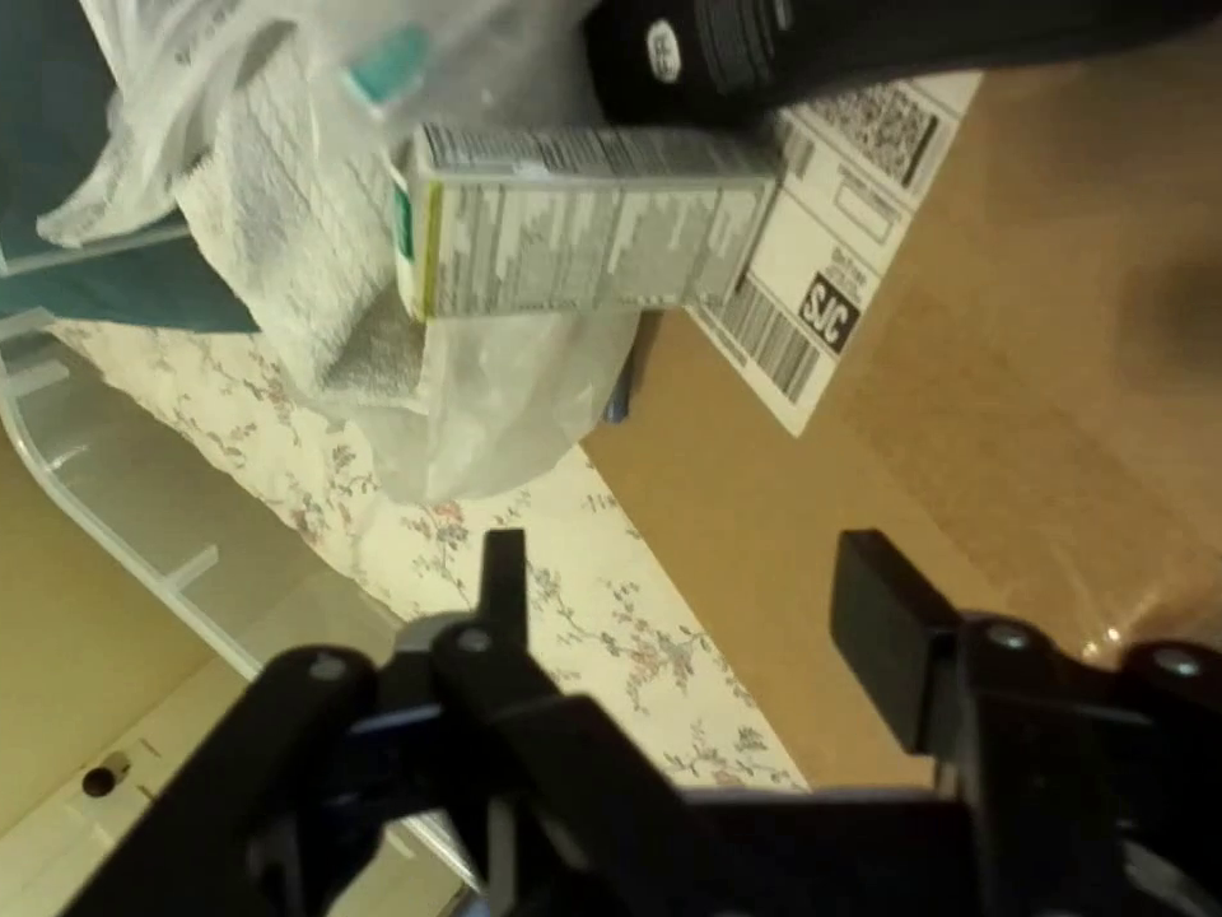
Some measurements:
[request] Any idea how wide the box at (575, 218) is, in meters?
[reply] 0.05 m.
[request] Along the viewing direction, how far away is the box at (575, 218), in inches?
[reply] 10 in.
